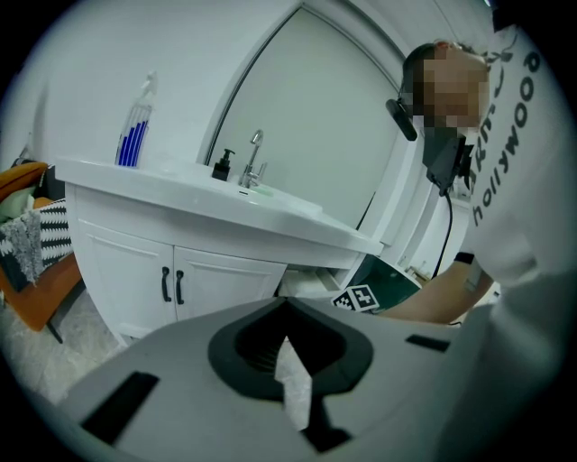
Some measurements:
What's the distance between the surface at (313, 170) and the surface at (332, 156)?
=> 21.5 centimetres
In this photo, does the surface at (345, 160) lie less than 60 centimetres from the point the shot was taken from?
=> no
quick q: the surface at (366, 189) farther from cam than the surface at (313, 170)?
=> yes
